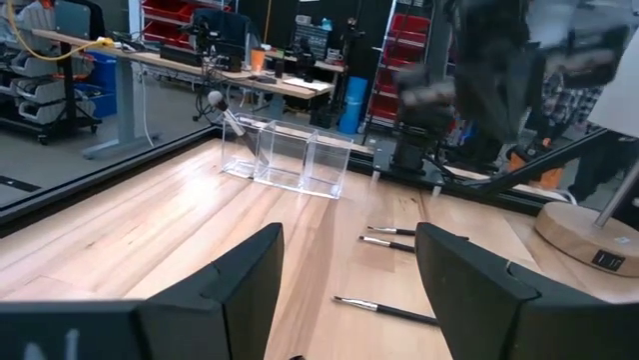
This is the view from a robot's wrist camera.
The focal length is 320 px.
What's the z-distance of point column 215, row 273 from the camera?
Approximately 71 mm.
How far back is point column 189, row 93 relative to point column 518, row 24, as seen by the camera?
Approximately 3879 mm.
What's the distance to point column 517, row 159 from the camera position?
Approximately 3131 mm.
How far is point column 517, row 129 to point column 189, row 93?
Approximately 4452 mm.
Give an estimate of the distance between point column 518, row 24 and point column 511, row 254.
Approximately 280 mm.
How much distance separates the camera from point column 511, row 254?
Approximately 412 mm.
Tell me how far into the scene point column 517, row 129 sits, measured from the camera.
Approximately 250 mm.
